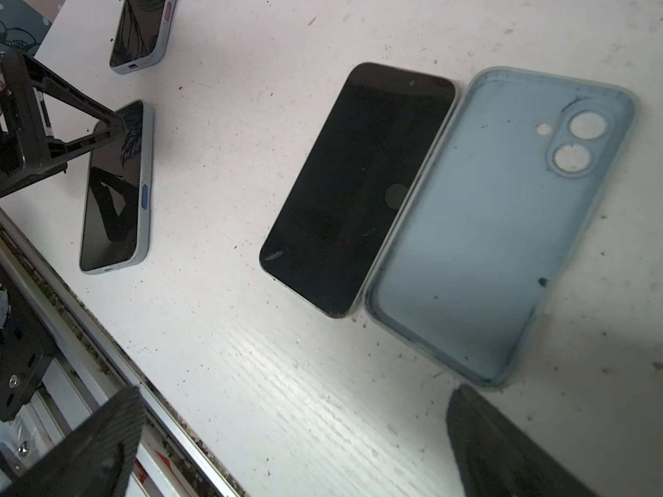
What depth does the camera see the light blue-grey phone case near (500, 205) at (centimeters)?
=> 16.3 centimetres
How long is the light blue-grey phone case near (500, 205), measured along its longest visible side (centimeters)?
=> 15.5 centimetres
